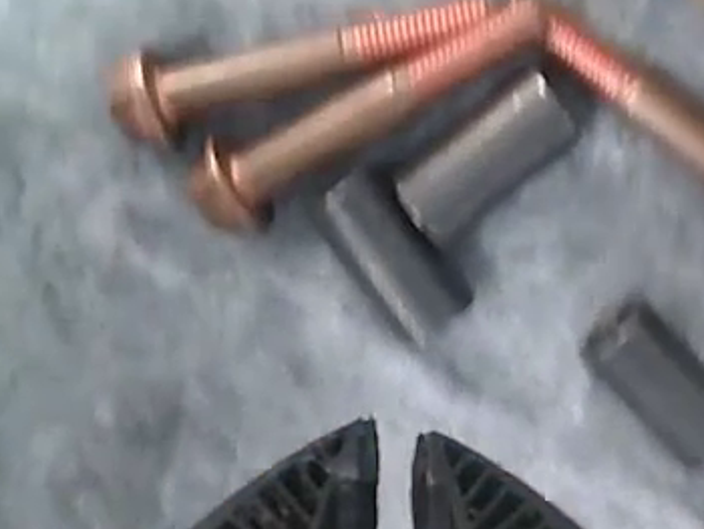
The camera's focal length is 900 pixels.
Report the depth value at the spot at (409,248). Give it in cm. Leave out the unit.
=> 17.7
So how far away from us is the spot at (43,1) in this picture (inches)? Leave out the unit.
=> 7.7
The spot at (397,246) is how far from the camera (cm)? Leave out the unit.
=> 17.7
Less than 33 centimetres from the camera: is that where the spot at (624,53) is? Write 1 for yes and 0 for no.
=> 1
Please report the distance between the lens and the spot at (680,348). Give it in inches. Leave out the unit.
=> 6.9
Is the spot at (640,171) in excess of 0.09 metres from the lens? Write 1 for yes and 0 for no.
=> 1
